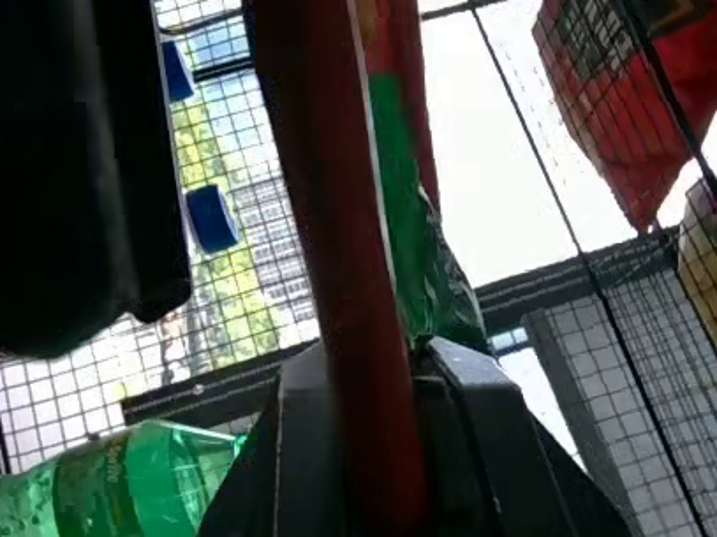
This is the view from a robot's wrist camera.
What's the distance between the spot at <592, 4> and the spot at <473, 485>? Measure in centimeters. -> About 30.5 cm
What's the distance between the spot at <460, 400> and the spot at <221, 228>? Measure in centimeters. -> About 23.7 cm
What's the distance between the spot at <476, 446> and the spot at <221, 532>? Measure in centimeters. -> About 2.6 cm
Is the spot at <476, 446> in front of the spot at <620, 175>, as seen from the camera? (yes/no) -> Yes
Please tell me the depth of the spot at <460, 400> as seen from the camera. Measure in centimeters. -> About 7.4 cm
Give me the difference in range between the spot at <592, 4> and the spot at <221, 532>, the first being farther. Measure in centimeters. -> About 26.2 cm
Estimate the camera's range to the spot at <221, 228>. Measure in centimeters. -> About 29.9 cm
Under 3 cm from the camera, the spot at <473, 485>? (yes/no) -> No
